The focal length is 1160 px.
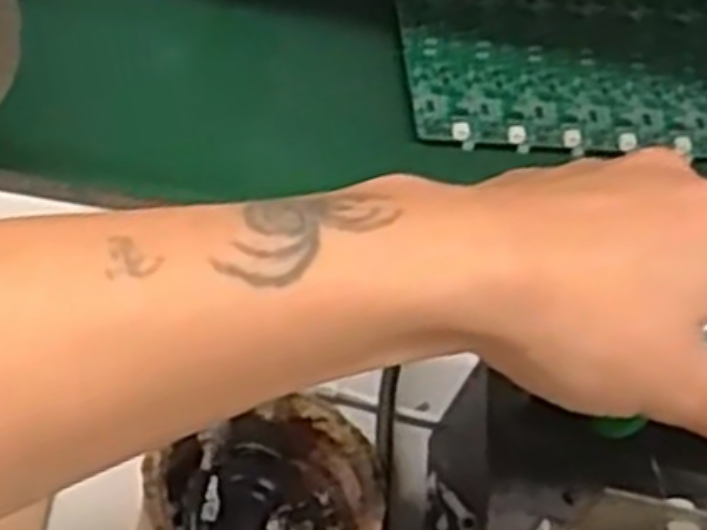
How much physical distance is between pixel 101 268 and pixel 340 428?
0.180 meters

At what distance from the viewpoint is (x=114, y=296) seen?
0.852ft

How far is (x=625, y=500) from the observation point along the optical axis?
1.207ft

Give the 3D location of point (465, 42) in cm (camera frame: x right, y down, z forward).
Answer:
(5.6, -11.5, 63.9)

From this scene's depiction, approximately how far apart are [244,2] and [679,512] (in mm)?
394

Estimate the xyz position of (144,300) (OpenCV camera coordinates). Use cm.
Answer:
(-4.8, 0.8, 26.3)

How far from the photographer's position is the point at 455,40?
25.10 inches

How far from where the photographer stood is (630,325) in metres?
0.312

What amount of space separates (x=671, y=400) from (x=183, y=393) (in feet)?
0.467

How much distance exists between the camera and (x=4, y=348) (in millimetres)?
244

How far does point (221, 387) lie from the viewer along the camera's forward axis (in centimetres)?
28.0

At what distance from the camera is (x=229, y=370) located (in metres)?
0.277

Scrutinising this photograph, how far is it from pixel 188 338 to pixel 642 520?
0.569ft

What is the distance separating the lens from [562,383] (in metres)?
0.327

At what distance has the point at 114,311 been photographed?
0.259m

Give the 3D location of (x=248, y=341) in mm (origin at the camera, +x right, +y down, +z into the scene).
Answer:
(-25, 18, 276)

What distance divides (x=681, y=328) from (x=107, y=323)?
0.155 m
